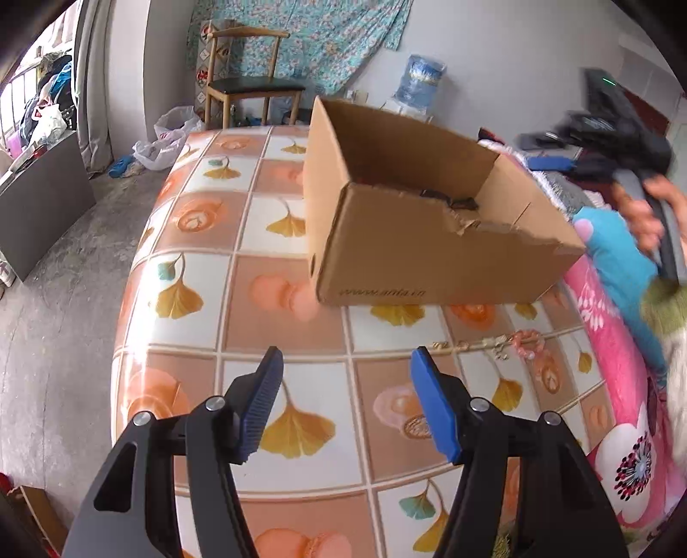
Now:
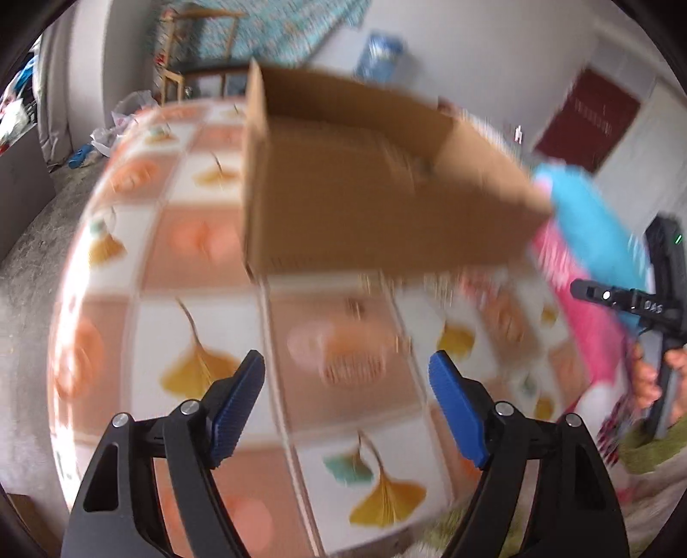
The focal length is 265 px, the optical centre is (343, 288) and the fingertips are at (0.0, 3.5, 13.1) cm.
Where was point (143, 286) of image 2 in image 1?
[225, 343]
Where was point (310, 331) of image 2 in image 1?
[392, 395]
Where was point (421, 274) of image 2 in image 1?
[481, 337]
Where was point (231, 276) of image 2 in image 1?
[317, 337]
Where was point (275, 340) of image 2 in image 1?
[362, 403]
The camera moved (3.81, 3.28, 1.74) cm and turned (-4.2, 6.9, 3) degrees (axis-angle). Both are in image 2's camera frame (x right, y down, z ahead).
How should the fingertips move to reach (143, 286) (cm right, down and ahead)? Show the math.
Same point in image 1: (225, 343)
Lens distortion: too large to triangulate
Estimated depth ≈ 14.5 cm
Right of the camera ≈ -13.9 cm
Down from the camera ≈ -0.2 cm
Offset = (right, down, depth) - fingertips = (-13.9, -0.2, 14.5) - (0.0, 3.5, 13.1) = (-13.9, -3.7, 1.4) cm
Would the fingertips close on that exact spot? no
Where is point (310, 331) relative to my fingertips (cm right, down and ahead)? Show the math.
Same point in image 1: (392, 395)
Lens distortion: too large to triangulate
Estimated depth ≈ 17.1 cm
Right of the camera = (x - centre x) · depth / focal length = (310 - 343) · 17.1 / 265 = -2.1 cm
Down from the camera = (y - centre y) · depth / focal length = (331 - 288) · 17.1 / 265 = 2.8 cm
Offset = (right, down, depth) - fingertips = (-2.1, 2.8, 17.1) - (0.0, 3.5, 13.1) = (-2.1, -0.7, 4.0) cm
Would the fingertips close on that exact spot? no
